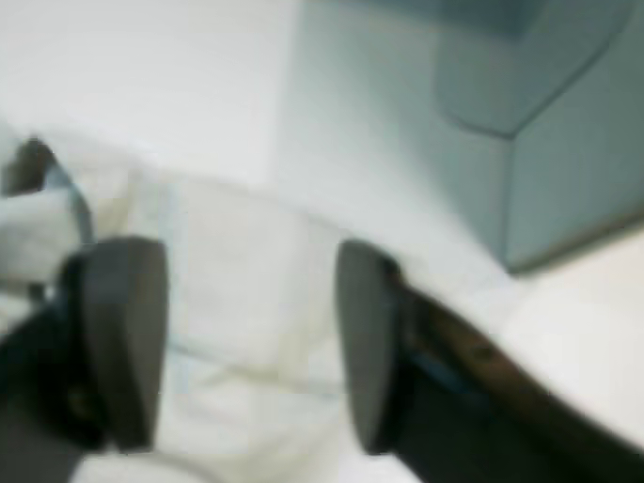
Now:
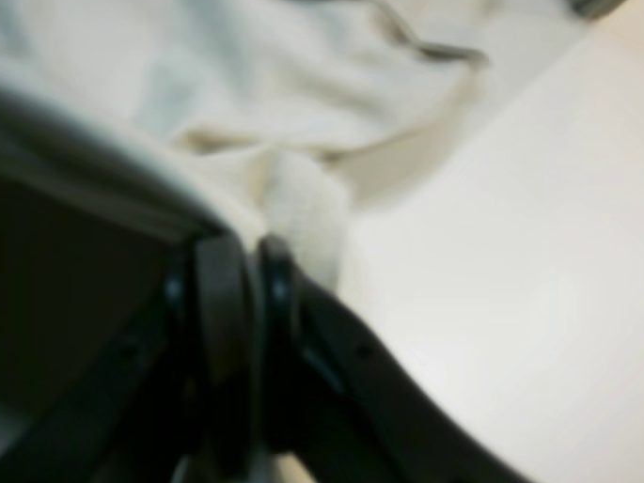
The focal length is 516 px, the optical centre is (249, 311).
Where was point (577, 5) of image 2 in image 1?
[513, 272]
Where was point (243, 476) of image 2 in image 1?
moved
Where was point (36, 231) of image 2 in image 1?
out of view
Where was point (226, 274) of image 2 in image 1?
moved
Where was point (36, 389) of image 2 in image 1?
out of view
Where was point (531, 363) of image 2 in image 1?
out of view
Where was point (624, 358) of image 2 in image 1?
out of view
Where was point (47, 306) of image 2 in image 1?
out of view
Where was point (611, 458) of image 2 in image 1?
out of view
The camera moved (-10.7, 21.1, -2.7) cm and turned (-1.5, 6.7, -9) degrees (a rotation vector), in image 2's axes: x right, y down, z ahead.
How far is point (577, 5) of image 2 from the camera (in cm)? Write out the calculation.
Match in image 1: (513, 272)
Lens distortion: small
Without the rotation = (513, 272) rotated by (1.5, -6.7, 9) degrees = (445, 296)
Parallax in y = 296 − 5 = 291 px
Pixels from centre = 296 − 311 = -15 px
Depth = (focal length × move down − pixels from centre × move ahead) ÷ parallax = (516 × 21.1 − (-15) × (-2.7)) ÷ 291 = (10887.6 − 40.5) ÷ 291 = 10847.1 ÷ 291 = 37.3 cm
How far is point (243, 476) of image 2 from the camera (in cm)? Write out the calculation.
Match in image 1: it moved, so can't triangulate
Depth by eye ≈ 10.5 cm
